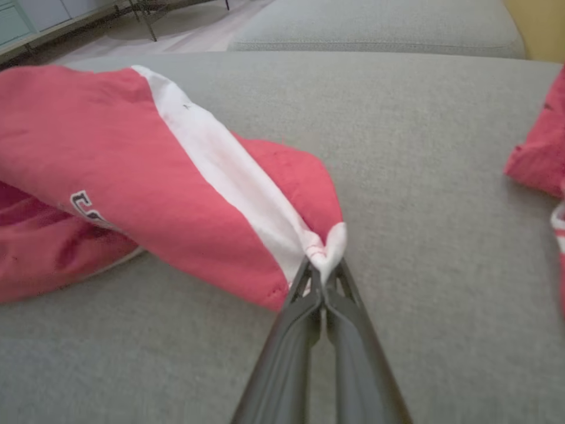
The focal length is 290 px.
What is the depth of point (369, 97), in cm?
24.7
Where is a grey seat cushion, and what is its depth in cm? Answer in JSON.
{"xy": [446, 27], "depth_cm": 50.5}
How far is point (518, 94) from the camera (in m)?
0.238
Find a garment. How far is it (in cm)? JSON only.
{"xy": [96, 168], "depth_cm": 14.3}
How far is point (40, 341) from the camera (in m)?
0.143
